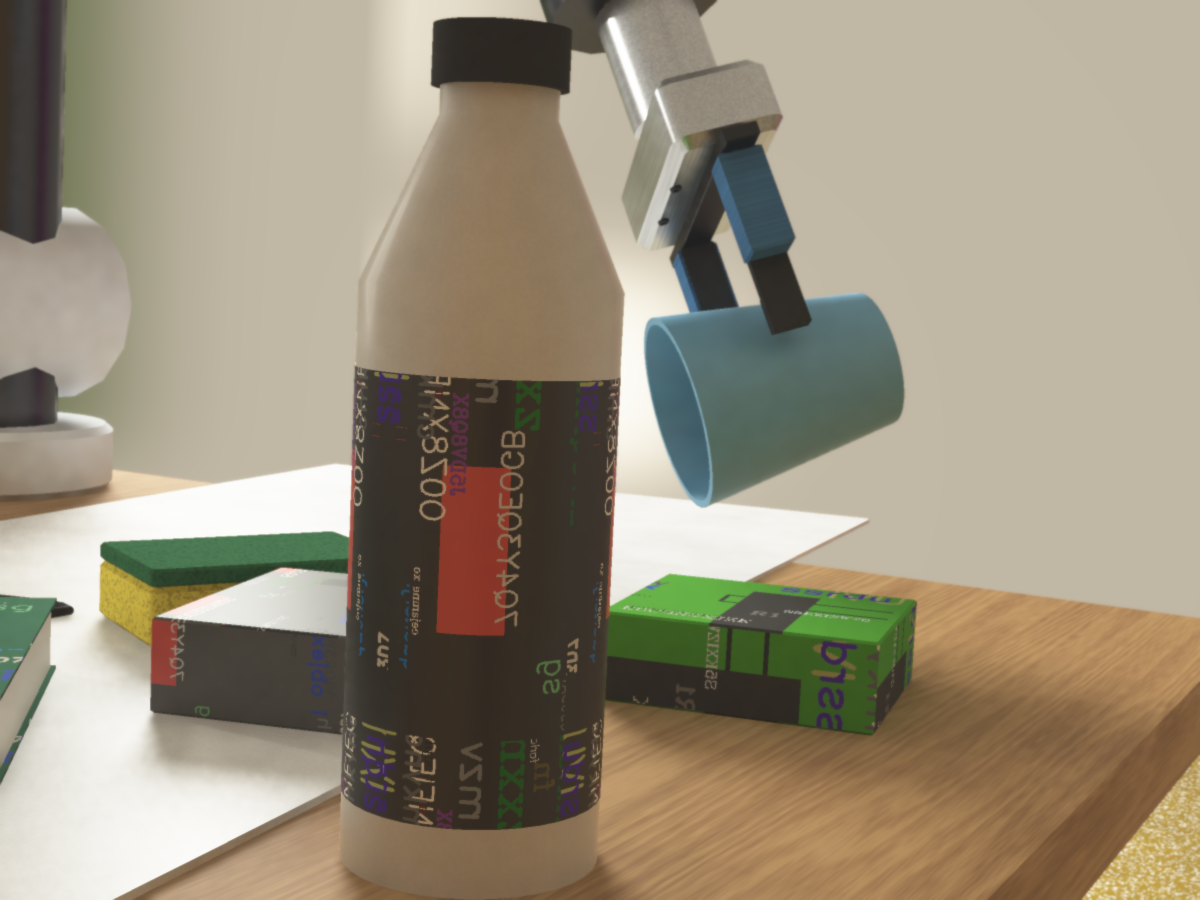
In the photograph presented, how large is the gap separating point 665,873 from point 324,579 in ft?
0.659

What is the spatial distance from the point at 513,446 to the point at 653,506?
60.1 centimetres

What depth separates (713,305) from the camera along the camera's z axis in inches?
29.53

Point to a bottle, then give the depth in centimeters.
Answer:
(482, 493), 34.8 centimeters

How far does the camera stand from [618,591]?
693mm

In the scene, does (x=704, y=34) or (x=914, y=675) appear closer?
(x=914, y=675)

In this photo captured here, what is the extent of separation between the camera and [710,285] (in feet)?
2.469

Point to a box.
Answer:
(761, 652)

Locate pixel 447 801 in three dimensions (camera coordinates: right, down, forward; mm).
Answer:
(-32, 73, 355)

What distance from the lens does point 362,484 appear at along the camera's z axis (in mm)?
362

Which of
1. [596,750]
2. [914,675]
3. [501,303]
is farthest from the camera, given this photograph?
[914,675]

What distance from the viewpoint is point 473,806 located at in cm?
35.5

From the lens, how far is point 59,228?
2.984 feet

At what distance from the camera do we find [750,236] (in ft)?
2.144

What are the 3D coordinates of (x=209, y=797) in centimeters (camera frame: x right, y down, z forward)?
(-9.4, 8.3, 40.9)

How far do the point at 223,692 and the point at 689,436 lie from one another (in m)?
0.299

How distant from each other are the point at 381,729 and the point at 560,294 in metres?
0.099

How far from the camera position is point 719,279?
754 mm

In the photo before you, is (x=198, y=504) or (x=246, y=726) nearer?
(x=246, y=726)
